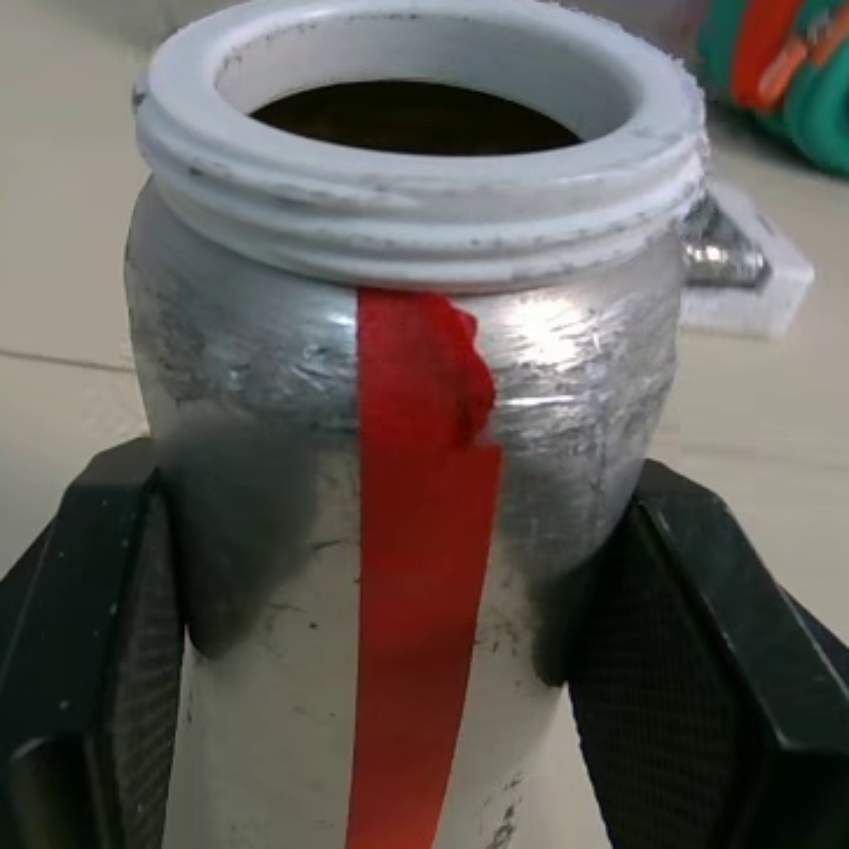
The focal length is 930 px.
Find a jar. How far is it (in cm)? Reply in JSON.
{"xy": [382, 562], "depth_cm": 6.8}
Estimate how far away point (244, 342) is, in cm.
6.4
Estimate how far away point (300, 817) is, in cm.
9.1
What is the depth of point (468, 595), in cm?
7.0
